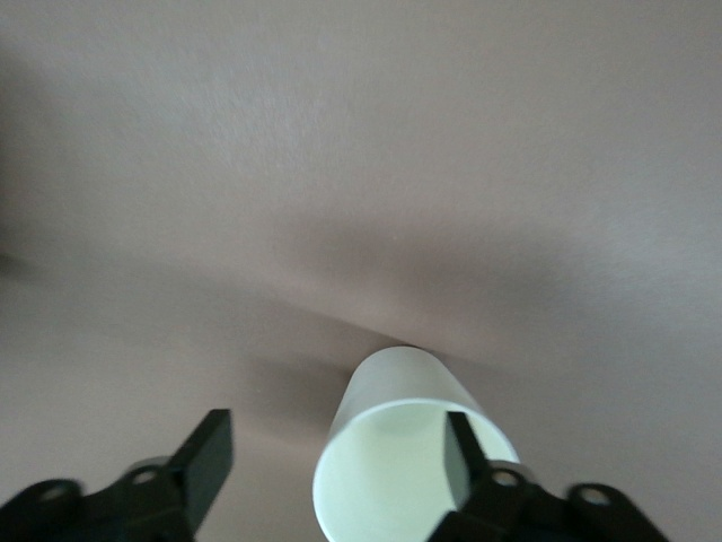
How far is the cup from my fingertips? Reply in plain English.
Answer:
The gap from the gripper tips to the cup is around 2.0 inches.
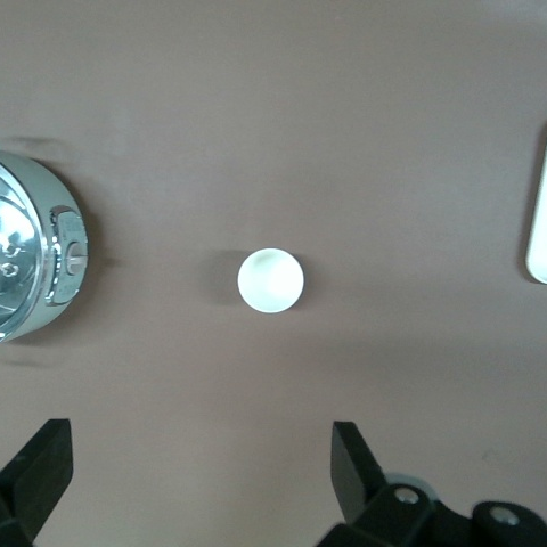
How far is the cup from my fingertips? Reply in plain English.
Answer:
The gap from the gripper tips to the cup is around 15.3 inches.
